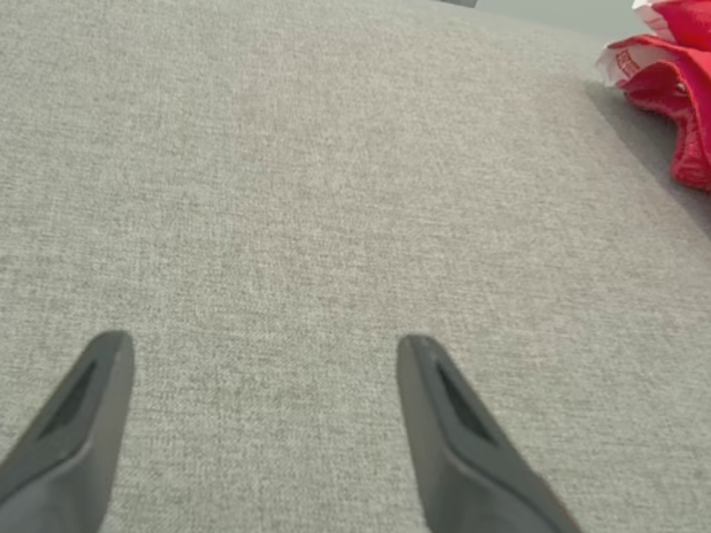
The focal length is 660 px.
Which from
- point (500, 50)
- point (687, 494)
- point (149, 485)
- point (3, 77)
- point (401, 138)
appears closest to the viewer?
point (149, 485)

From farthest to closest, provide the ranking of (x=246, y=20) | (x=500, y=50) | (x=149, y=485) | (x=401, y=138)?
(x=500, y=50)
(x=246, y=20)
(x=401, y=138)
(x=149, y=485)

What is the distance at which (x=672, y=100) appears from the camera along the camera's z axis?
31.3 cm

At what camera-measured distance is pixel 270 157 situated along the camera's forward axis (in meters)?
0.23

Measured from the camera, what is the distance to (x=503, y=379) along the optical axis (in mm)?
191

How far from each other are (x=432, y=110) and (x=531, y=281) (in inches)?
3.86

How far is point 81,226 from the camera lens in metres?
0.18

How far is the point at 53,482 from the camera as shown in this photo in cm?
6.9

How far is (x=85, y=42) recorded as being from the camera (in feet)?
0.83

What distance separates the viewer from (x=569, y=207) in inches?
10.27

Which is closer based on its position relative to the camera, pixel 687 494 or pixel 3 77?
pixel 687 494

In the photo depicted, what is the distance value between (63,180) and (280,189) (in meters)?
0.07

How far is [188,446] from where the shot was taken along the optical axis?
0.484 ft

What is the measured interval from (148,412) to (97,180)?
85 mm

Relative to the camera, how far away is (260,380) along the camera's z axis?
0.17m

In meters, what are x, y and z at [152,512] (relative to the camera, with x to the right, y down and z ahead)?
(-0.044, 0.054, 0.135)

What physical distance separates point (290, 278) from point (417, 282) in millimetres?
40

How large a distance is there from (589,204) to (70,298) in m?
0.19

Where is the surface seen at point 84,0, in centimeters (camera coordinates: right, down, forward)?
(-12.0, -12.0, 28.2)

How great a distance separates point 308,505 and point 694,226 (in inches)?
8.02

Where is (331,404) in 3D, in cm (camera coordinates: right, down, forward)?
(-0.6, 3.5, 16.7)

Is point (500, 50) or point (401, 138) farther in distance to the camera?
point (500, 50)

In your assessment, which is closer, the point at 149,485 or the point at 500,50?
the point at 149,485
